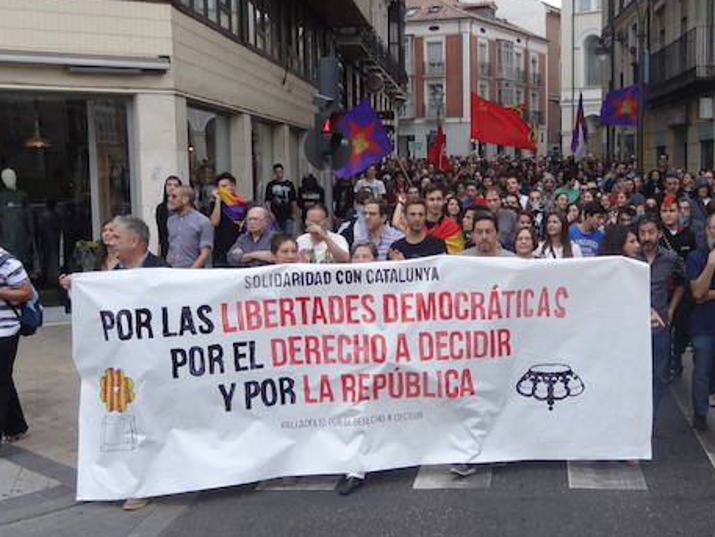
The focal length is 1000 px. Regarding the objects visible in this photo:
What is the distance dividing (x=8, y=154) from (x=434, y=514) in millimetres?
10285

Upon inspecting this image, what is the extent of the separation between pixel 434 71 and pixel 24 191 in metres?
64.0

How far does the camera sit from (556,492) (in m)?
6.05

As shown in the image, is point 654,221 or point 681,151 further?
point 681,151

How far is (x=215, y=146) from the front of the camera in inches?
683

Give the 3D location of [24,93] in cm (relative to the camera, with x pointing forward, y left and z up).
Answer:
(1395, 438, 232)

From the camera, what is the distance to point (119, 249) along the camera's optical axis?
686 cm

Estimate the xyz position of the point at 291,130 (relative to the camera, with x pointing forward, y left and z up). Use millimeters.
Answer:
(23822, 1507, 3228)

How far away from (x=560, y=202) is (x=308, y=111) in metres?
14.4

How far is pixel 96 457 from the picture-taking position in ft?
20.7

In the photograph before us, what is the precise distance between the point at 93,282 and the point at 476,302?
7.87 feet

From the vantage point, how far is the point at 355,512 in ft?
19.1

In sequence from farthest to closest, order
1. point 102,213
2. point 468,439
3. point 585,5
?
point 585,5 → point 102,213 → point 468,439

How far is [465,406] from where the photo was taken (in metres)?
6.51

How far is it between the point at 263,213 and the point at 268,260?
2.09 feet

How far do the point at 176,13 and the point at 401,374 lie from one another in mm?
9240

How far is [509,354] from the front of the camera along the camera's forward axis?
6.54m

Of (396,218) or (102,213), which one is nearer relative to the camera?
(396,218)

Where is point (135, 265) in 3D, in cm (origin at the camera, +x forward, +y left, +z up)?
(693, 147, 2)

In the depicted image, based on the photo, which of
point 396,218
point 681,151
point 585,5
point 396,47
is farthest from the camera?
point 585,5

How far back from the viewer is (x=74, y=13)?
1361cm

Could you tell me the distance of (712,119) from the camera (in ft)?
70.7

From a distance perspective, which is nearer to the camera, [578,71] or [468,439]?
[468,439]
